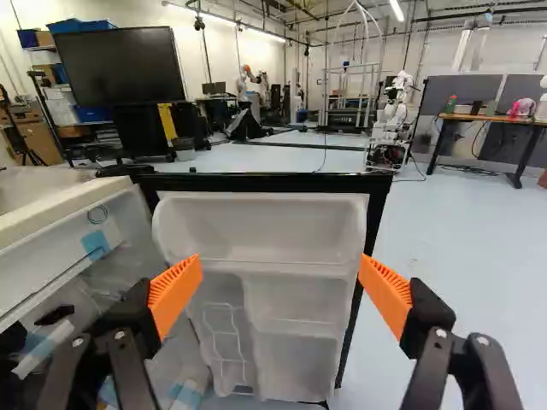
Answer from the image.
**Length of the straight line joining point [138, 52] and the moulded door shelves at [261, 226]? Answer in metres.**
4.14 m

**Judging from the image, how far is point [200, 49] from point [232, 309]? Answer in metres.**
7.44 m

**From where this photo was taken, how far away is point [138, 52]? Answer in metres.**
2.97 m

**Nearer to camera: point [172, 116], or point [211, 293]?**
point [211, 293]

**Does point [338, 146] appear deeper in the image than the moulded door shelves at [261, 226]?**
yes

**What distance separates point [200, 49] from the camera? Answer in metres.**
5.65 m

